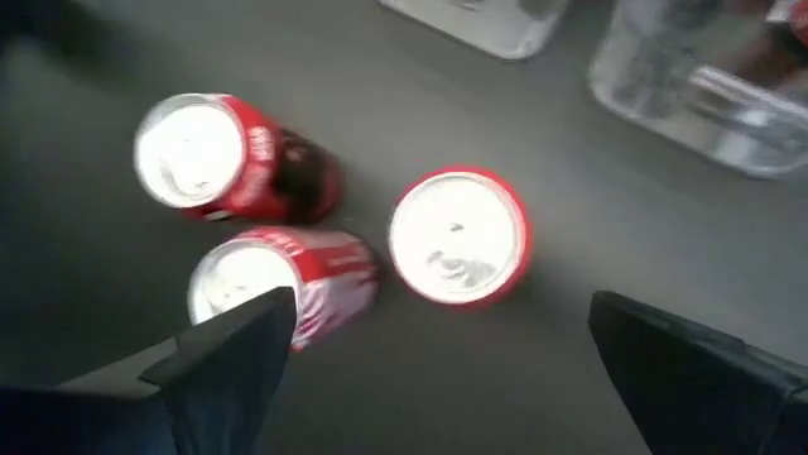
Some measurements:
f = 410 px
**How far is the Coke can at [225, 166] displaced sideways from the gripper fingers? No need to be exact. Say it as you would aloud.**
Left ten centimetres.

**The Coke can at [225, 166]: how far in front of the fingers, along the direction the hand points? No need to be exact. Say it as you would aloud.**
Ten centimetres.

